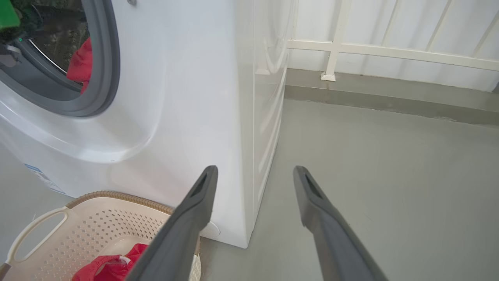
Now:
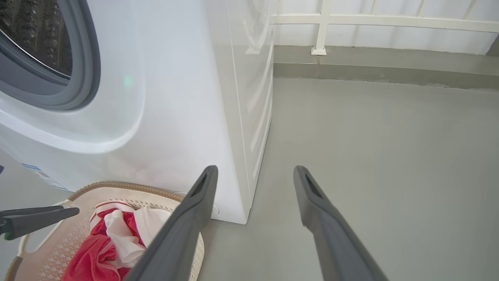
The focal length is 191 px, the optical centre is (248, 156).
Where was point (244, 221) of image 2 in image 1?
[245, 245]
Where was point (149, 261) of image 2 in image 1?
on the gripper
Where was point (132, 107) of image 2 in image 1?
[146, 120]
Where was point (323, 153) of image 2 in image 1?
[330, 178]
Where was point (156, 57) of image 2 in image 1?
[180, 75]
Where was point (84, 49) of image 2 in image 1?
[107, 60]
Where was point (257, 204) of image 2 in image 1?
[260, 227]
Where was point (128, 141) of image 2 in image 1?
[137, 154]
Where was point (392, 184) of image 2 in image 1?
[400, 216]
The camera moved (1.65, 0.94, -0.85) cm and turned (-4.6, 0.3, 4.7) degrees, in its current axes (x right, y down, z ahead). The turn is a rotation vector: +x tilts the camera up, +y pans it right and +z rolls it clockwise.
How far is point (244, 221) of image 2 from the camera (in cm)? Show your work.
In image 1: (245, 245)
Lens distortion: small
With the camera's turn undone = (245, 245) rotated by (4.6, -0.3, -4.7) degrees = (251, 227)
Disparity in x = 251 - 244 = 7 px, too small to triangulate
Estimated depth ≈ 43.0 cm
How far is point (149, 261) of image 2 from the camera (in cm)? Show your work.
In image 1: it moves with the camera, so can't triangulate
Estimated depth ≈ 5.7 cm
